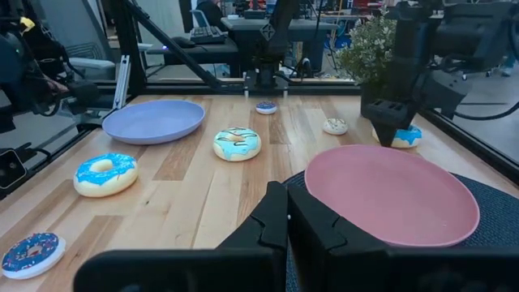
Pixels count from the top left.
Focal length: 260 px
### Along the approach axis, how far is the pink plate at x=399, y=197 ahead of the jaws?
About 19.5 cm, forward only.

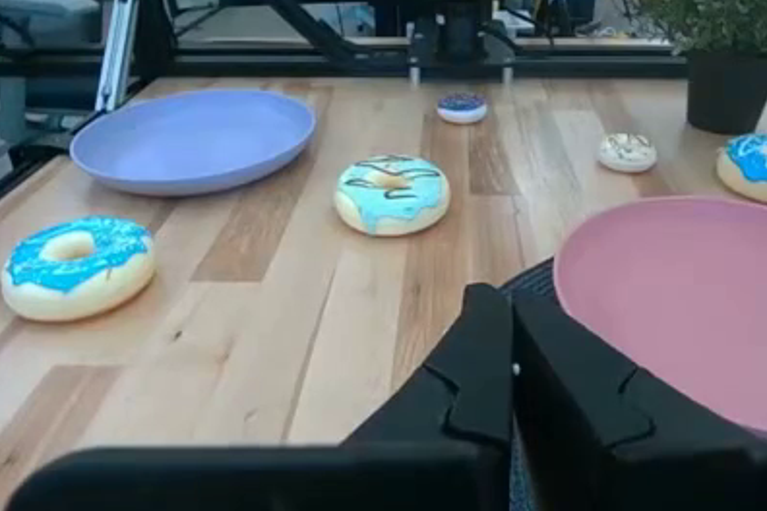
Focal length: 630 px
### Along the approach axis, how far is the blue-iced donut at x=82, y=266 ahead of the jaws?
About 21.7 cm, forward only.

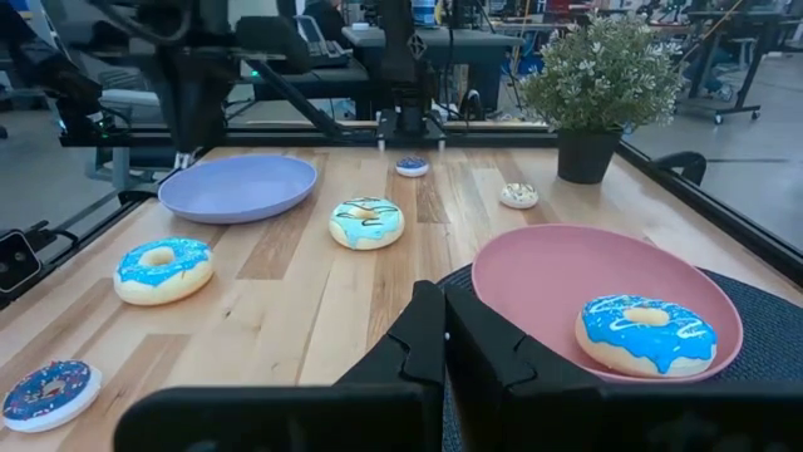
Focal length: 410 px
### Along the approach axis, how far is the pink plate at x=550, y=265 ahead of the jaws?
About 24.9 cm, forward only.

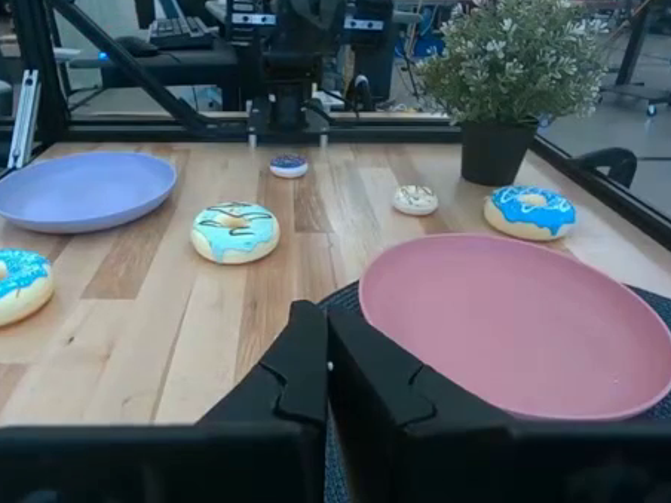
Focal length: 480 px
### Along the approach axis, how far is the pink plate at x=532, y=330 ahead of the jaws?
About 19.5 cm, forward only.

